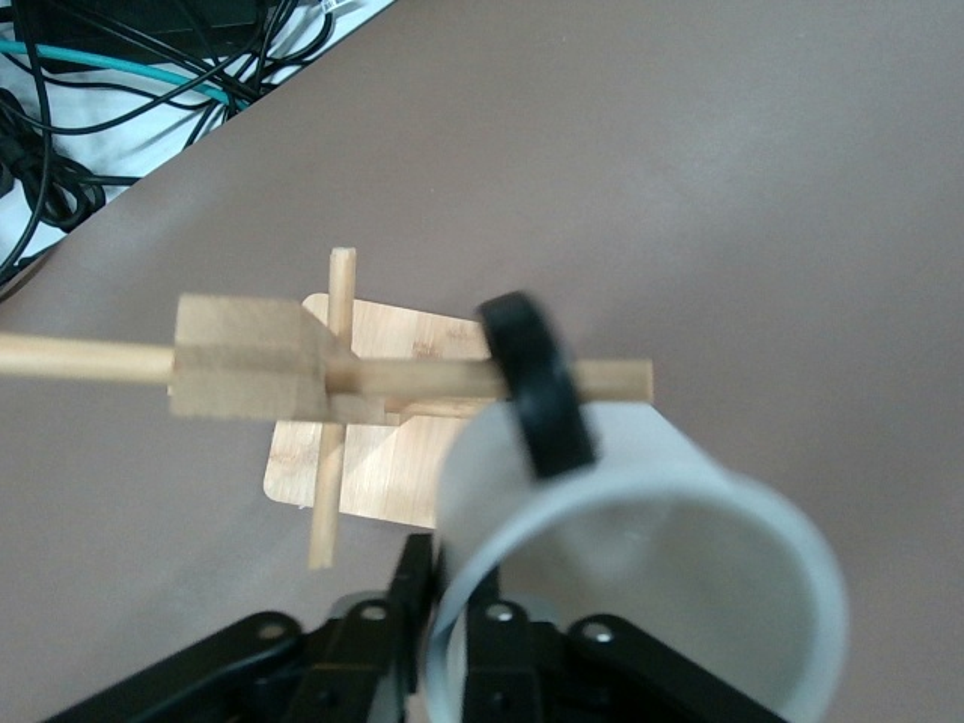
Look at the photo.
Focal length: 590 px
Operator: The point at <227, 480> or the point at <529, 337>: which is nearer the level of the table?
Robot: point at <227, 480>
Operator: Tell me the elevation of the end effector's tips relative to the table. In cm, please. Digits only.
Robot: 29.0
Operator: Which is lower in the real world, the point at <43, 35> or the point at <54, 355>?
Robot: point at <43, 35>
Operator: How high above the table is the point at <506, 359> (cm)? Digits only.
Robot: 33.8
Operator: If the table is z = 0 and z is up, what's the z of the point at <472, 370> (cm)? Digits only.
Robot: 32.0
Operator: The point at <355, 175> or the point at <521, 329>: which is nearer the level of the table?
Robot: point at <355, 175>
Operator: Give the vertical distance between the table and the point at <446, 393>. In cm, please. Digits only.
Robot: 31.7
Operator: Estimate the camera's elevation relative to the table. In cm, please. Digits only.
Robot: 46.0
